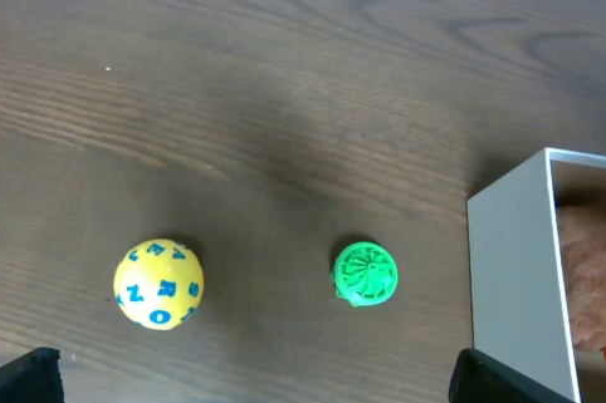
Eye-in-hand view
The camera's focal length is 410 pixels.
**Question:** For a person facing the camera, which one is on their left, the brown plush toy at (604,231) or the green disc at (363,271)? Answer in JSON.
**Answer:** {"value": "the brown plush toy"}

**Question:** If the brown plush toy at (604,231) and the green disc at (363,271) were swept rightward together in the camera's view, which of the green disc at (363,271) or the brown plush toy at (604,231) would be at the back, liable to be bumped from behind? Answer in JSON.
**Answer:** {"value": "the green disc"}

